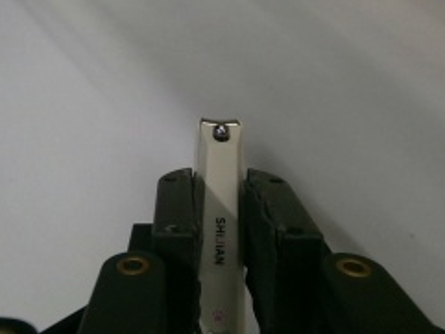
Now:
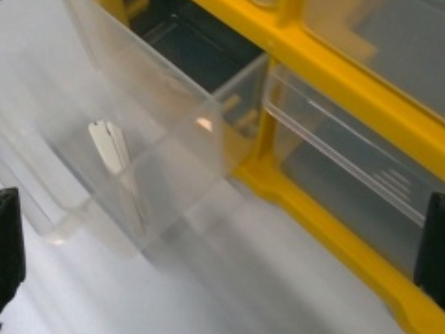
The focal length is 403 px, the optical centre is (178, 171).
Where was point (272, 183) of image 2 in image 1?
out of view
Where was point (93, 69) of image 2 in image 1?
out of view
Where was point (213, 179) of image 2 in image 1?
out of view
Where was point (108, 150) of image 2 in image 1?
out of view
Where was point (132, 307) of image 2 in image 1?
[169, 41]
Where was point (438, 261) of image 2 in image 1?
on the gripper
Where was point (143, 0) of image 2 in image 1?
out of view
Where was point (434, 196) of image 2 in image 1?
on the gripper
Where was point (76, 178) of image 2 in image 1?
out of view
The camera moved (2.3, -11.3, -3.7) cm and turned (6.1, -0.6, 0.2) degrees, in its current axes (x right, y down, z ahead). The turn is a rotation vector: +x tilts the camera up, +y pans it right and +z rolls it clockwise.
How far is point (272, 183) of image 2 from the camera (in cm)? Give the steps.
Same point in image 1: out of view, so can't triangulate
Depth ≈ 21.8 cm
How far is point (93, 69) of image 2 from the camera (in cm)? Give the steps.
Same point in image 1: out of view, so can't triangulate
Depth ≈ 24.8 cm
